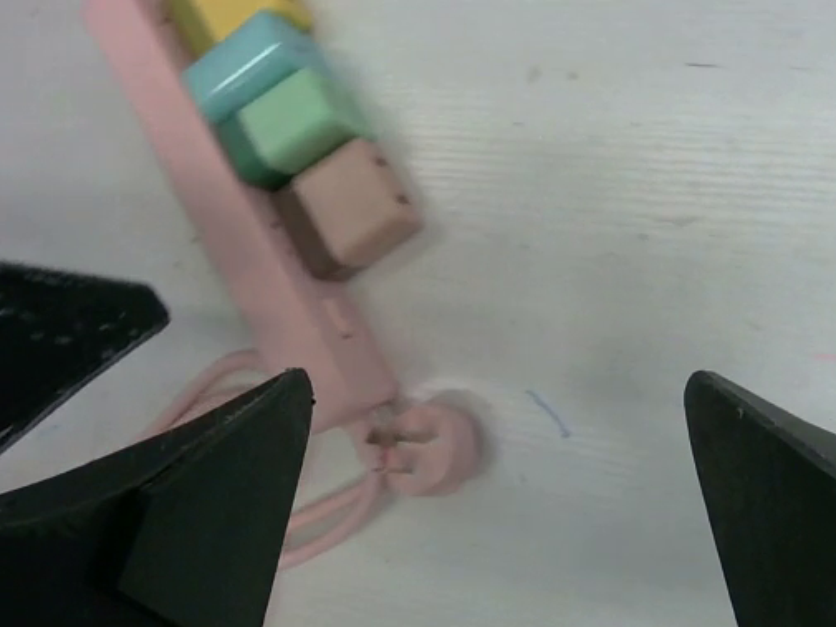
Query: From the gripper's fingertips, is the teal charger farther than 400 mm away in a straight line?
Result: No.
Query: Compared to the teal charger, is the long pink power strip down or up on screen?
Result: Down.
Query: So in this frame, is the long pink power strip off to the left or the right of the gripper?
Result: Left.
